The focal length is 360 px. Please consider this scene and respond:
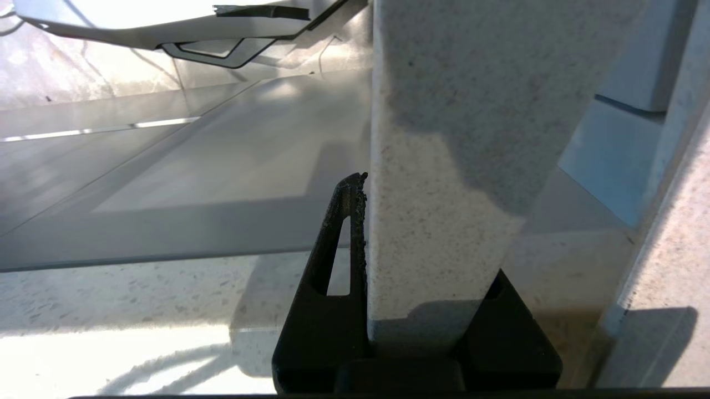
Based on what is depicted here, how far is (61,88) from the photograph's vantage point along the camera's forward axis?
916 millimetres

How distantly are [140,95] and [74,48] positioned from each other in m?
0.18

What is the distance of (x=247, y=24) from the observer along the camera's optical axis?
0.68m

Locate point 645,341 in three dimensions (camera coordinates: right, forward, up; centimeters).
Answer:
(10.4, 12.7, -5.1)

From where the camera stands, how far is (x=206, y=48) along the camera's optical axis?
2.503ft

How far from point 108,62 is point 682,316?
1.13 metres

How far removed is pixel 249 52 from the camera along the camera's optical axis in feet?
2.53

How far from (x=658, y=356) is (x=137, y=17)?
0.84 metres

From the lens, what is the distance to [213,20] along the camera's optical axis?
66.6 centimetres

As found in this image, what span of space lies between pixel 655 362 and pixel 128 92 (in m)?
1.12

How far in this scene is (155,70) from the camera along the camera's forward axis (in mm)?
914

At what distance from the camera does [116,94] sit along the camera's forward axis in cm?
93.1

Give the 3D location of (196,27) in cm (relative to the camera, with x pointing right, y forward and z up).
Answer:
(-30.5, 68.5, 33.0)

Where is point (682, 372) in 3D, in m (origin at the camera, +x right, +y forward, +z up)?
(0.123, 0.133, -0.065)

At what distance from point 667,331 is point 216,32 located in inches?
30.68

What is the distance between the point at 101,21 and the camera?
0.68 metres
